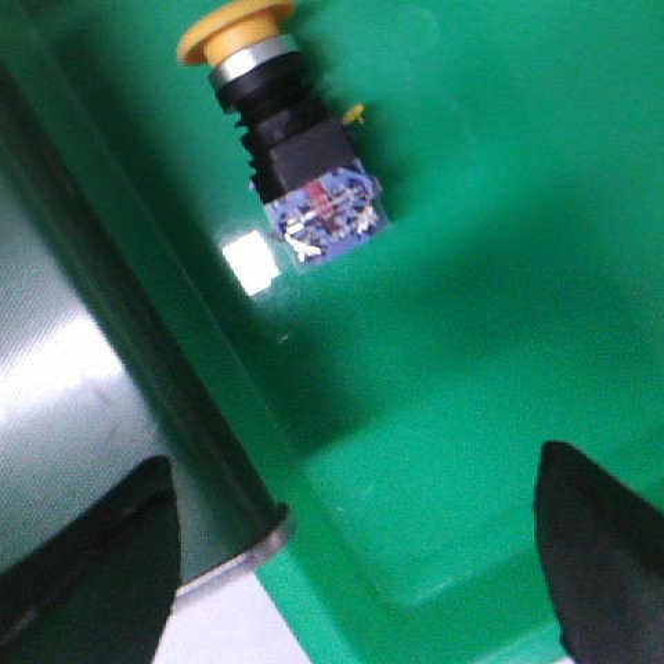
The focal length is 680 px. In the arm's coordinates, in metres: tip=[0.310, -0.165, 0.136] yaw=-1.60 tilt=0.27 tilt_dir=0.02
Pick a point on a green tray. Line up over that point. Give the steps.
Green tray: pixel (580, 277)
Going straight down, the gripper lands at: (367, 374)
Error right in the picture ≈ 0.075 m
Error up in the picture ≈ 0.033 m
Picture right, in the arm's axes = (cos(yaw), sin(yaw)) = (cos(-1.60), sin(-1.60)) = (-0.029, -1.000)
Picture up, in the arm's axes = (-sin(yaw), cos(yaw)) = (1.000, -0.029)
Move = error right * picture right + error up * picture up = 0.075 * (-0.029, -1.000) + 0.033 * (1.000, -0.029) = (0.031, -0.076) m
New position = tip + move = (0.310, -0.165) + (0.031, -0.076) = (0.341, -0.241) m
Distance to move = sqrt(0.031^2 + (-0.076)^2) = 0.082 m
Lined up before moving (within 0.02 m)? 0.082 >= 0.02, so no
